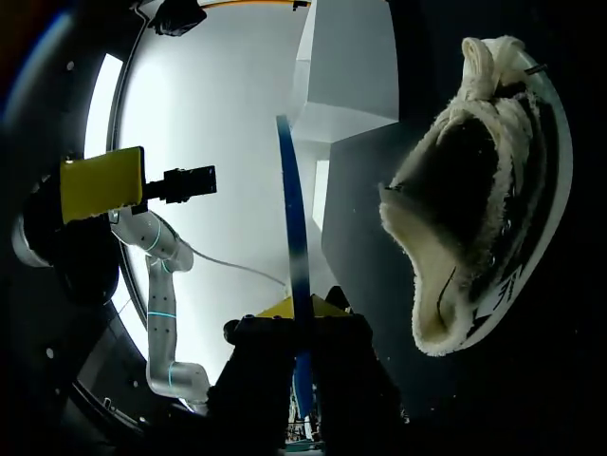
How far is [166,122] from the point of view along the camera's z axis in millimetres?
1159

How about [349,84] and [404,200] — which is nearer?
[404,200]

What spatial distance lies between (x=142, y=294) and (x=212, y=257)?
113.0cm

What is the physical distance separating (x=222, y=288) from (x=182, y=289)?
438 mm

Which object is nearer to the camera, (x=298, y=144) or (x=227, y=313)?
(x=298, y=144)

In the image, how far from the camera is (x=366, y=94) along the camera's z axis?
0.230 m

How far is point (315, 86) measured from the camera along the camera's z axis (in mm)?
218

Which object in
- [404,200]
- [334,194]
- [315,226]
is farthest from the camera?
[315,226]

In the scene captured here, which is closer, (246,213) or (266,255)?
(246,213)

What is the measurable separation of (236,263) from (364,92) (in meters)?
1.635

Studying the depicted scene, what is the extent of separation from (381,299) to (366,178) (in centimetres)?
22.5

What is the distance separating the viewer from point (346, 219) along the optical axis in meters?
0.478

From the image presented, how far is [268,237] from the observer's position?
1.598 metres

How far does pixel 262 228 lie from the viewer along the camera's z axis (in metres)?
1.567

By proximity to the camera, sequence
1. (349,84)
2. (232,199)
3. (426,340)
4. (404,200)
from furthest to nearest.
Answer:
1. (232,199)
2. (349,84)
3. (426,340)
4. (404,200)

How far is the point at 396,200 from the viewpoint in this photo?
8.0 centimetres

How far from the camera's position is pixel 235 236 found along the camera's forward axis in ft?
5.097

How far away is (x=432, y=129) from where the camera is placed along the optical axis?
9.1 centimetres

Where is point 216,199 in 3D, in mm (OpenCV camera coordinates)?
(-686, -209, 1436)

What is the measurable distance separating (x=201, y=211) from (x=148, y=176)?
2.018 ft

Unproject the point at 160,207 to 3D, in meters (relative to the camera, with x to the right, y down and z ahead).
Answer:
(-1.233, -0.157, 1.378)

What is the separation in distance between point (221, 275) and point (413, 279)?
1.713 meters

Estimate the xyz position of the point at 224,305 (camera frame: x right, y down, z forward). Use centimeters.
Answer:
(-79.2, 77.3, 173.3)
